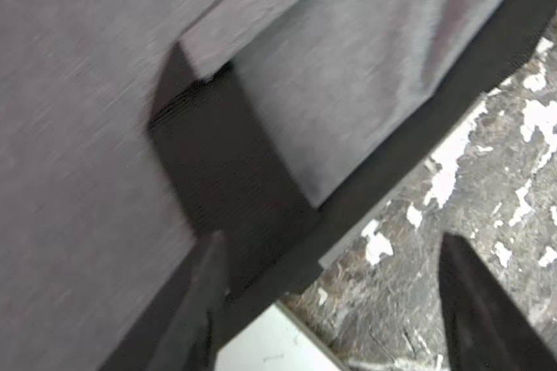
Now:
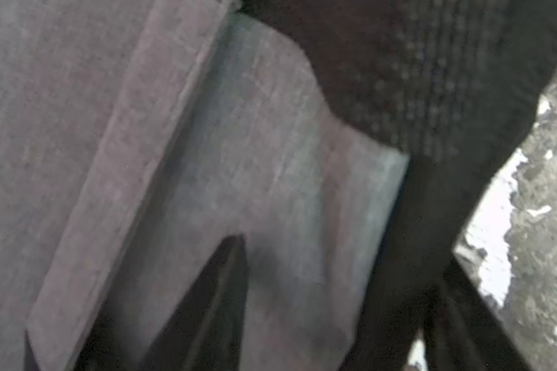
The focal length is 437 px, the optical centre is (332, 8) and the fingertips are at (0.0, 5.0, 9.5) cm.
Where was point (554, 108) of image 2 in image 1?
[513, 84]
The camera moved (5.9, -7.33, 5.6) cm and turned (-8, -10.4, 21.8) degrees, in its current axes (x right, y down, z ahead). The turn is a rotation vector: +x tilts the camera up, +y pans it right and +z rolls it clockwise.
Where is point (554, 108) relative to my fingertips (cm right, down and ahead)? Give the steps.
Same point in image 1: (513, 84)
Lens distortion: small
Corrected for the turn = (513, 84) rotated by (8, 10.4, -21.8) degrees = (618, -67)
Disparity in y = -67 - 108 = -175 px
Pixels from centre = -67 - 8 = -75 px
Depth = (focal length * move down - pixels from centre * move ahead) / disparity = (437 * (-7.33) - (-75) * 5.6) / (-175) = (-3203.21 - (-420)) / (-175) = -2783.21 / (-175) = 15.9 cm
Right of the camera: about 8.1 cm
Down from the camera: about 3.4 cm
Offset = (right, down, depth) - fingertips = (8.1, 3.4, 15.9) - (0.0, 5.0, 9.5) = (8.1, -1.6, 6.4) cm
Between the fingers? no
